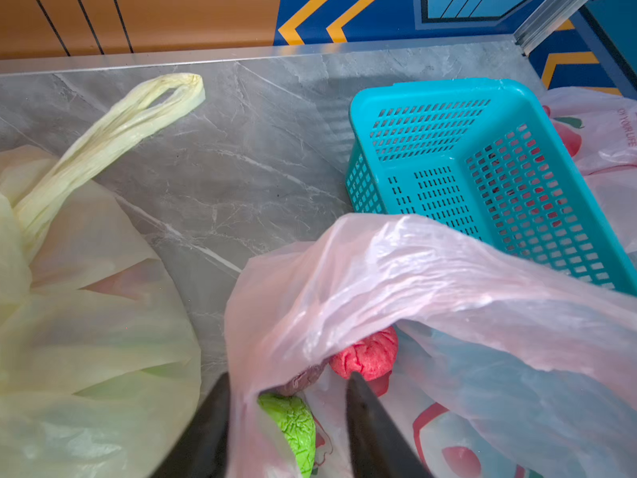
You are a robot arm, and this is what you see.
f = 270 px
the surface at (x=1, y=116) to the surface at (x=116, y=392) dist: 31.0 cm.
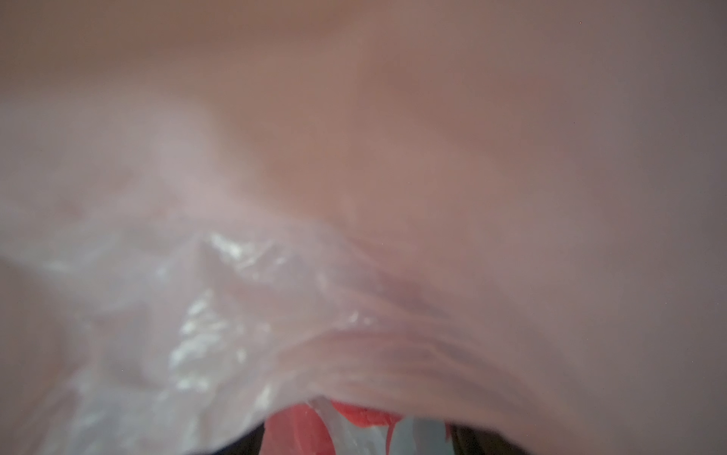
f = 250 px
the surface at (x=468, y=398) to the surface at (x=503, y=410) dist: 10.8 cm.
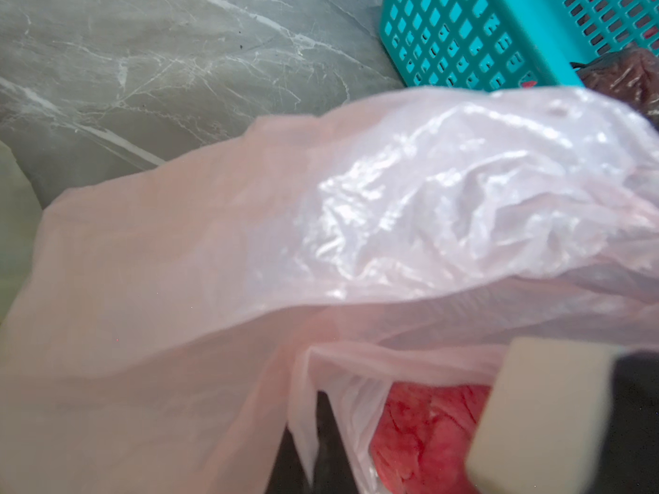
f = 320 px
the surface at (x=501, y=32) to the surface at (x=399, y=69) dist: 10.7 cm.
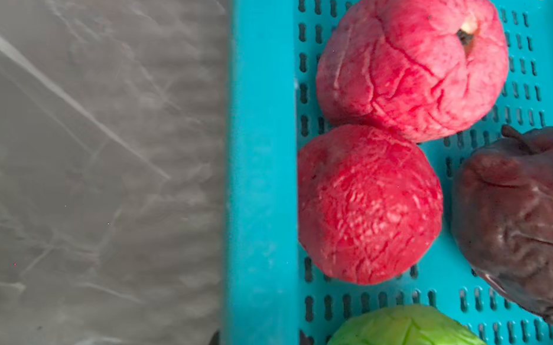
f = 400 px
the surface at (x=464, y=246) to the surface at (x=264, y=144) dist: 14.7 cm.
